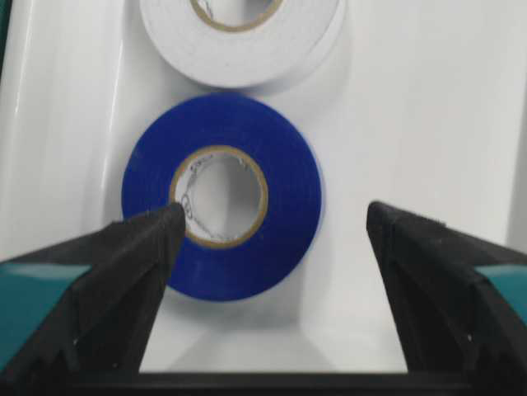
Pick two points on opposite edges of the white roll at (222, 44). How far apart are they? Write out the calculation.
True size ~ 6.6 cm
Edge pixels: (153, 44), (333, 44)
Size in the image = 333 - 153 = 180 px
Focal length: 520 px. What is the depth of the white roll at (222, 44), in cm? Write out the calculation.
Depth = focal length * true size / size in the image = 520 * 6.6 / 180 = 19.1 cm
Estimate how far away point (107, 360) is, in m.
0.123
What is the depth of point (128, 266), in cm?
12.4
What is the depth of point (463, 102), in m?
0.192
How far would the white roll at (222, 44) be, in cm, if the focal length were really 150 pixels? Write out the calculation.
Depth = focal length * true size / size in the image = 150 * 6.6 / 180 = 5.5 cm
